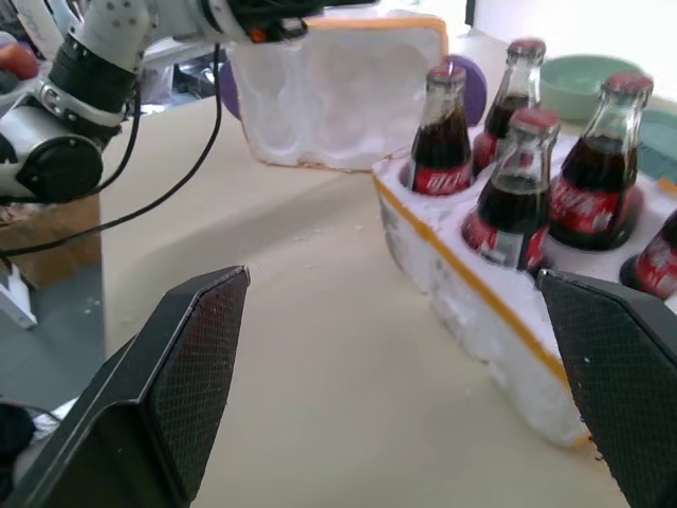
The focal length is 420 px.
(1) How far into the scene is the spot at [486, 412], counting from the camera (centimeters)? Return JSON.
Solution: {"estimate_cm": 30.3}
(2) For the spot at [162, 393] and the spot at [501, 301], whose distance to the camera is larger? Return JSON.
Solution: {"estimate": "spot at [501, 301]"}
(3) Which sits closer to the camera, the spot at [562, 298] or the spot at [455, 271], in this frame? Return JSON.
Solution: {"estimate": "spot at [562, 298]"}
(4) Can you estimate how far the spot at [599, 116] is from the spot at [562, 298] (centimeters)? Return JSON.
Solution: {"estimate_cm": 24.1}
